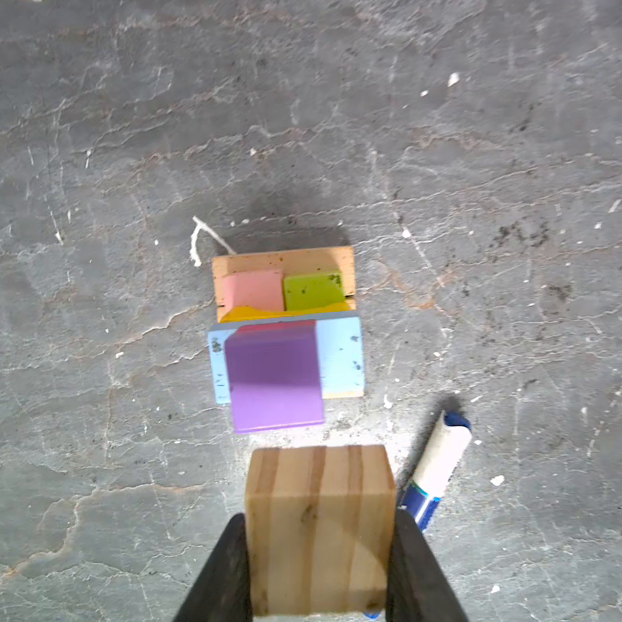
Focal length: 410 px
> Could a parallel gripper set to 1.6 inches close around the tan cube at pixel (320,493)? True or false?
true
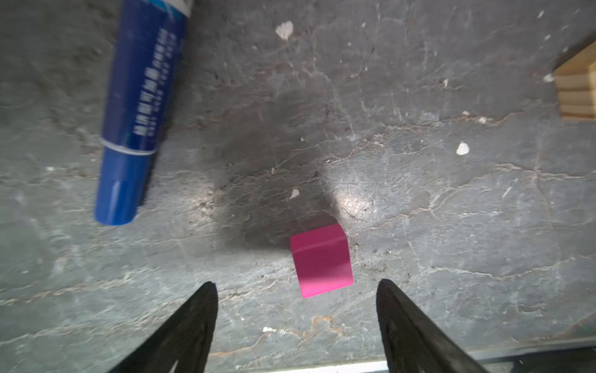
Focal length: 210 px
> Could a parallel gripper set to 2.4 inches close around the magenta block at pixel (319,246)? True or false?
true
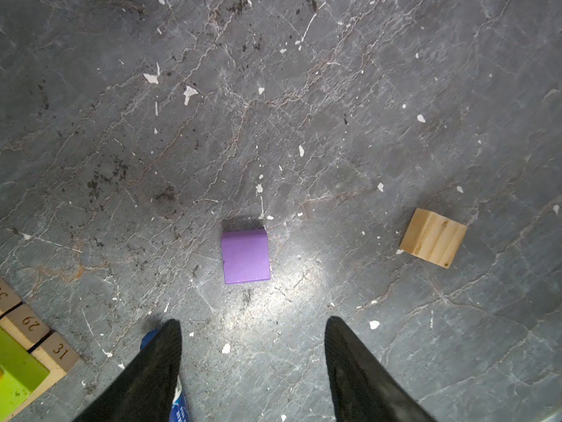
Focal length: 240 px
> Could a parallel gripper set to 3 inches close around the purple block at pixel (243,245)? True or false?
true
